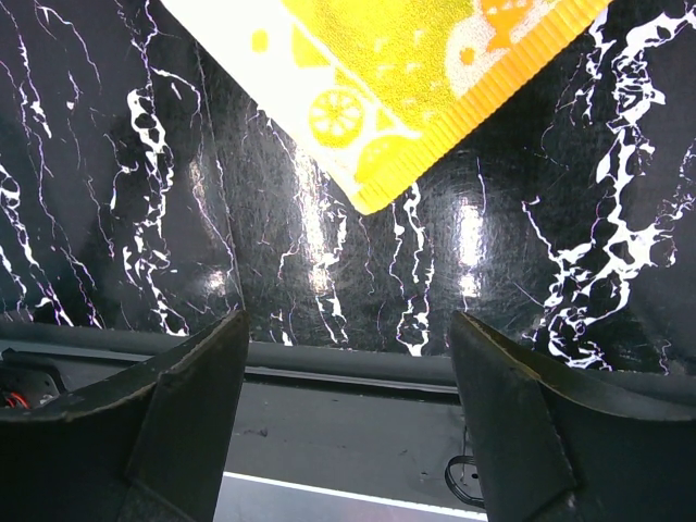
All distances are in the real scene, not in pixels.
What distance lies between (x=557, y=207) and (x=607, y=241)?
0.125 feet

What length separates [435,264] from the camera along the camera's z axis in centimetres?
29.2

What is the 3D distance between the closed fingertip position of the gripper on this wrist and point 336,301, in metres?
0.175

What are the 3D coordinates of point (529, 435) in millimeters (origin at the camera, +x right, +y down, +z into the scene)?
(35, 34, 84)

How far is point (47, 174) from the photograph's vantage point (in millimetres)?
340

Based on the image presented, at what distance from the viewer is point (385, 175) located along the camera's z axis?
26.9cm

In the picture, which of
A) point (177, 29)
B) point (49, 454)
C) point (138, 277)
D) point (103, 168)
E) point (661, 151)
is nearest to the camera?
point (49, 454)

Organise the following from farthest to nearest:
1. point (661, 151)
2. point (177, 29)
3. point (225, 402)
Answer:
point (177, 29)
point (661, 151)
point (225, 402)

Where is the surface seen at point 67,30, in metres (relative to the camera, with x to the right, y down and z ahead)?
(-0.193, -0.159, 0.286)

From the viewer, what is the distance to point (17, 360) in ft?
1.470

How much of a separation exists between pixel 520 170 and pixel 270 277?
0.192 m

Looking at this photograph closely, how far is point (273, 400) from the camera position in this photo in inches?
14.98

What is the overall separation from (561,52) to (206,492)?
0.838 ft

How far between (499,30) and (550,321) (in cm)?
18.4

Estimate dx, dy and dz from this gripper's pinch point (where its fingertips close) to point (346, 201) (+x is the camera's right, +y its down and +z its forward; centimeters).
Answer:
(-0.2, -6.3, 14.0)

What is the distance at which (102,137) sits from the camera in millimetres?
314

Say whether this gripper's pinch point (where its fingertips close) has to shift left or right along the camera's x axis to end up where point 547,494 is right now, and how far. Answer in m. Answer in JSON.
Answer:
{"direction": "right", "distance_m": 0.037}

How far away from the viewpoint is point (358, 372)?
1.142 ft

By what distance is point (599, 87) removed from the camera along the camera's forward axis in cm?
22.7

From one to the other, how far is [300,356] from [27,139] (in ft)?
0.904

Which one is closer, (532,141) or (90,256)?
(532,141)

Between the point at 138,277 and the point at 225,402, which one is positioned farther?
the point at 138,277

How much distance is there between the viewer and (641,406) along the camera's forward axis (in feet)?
0.225

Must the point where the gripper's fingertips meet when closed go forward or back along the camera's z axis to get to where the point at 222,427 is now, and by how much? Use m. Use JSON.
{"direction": "back", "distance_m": 0.028}

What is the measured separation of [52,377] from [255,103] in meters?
0.369

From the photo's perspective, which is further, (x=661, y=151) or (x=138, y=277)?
(x=138, y=277)

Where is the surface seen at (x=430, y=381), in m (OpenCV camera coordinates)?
(0.061, 0.091, 0.335)
